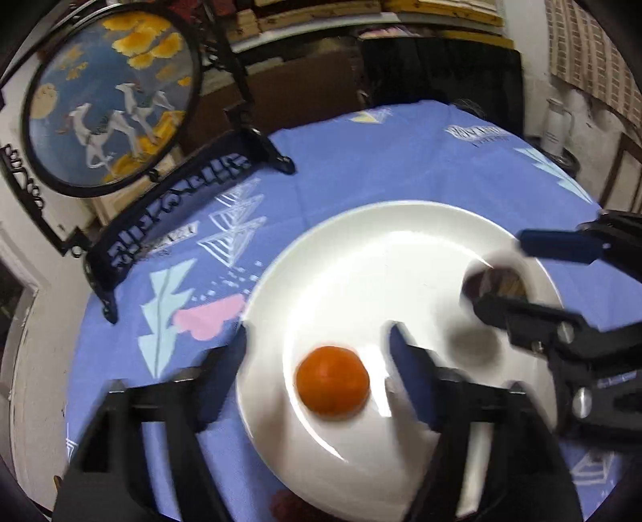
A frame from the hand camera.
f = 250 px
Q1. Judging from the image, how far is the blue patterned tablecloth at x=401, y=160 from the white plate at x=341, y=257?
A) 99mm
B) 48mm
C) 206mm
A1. C

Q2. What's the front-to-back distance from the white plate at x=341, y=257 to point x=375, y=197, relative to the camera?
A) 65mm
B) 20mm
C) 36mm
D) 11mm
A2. A

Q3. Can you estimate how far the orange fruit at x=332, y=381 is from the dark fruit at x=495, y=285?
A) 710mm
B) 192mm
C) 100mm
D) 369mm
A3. C

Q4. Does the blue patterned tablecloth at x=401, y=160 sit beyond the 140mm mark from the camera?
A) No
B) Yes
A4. B

